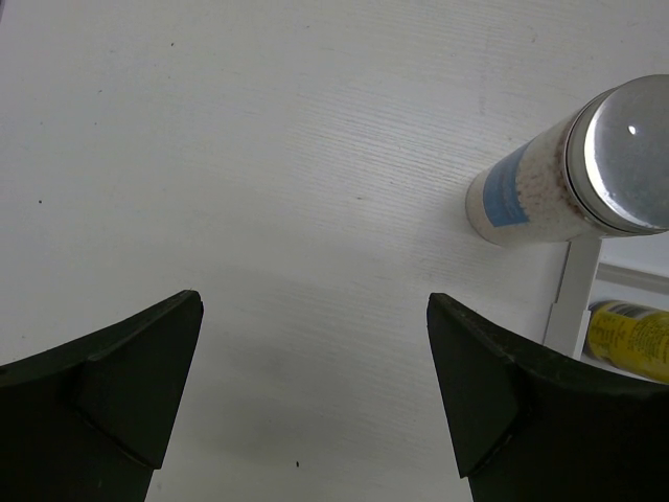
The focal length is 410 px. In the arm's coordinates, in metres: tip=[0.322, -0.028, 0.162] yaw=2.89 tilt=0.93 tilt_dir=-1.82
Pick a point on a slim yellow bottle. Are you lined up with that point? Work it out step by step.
Slim yellow bottle: pixel (628, 334)
Where the gripper would land if it went straight down: (322, 287)
Gap right in the image ~ 0.178 m
Gap up in the image ~ -0.026 m
Image right, in the arm's axes = (cos(yaw), sin(yaw)) = (cos(2.89), sin(2.89)) = (-0.969, 0.249)
Image up, in the arm's axes = (-sin(yaw), cos(yaw)) = (-0.249, -0.969)
Move = gap right * image right + gap up * image up = 0.178 * (-0.969, 0.249) + (-0.026) * (-0.249, -0.969) = (-0.166, 0.070) m
Goal = tip + move = (0.322, -0.028) + (-0.166, 0.070) = (0.156, 0.042) m
Length of the move = sqrt((-0.166)**2 + 0.070**2) = 0.180 m
Lined up (within 0.02 m)? 0.180 >= 0.02, so no
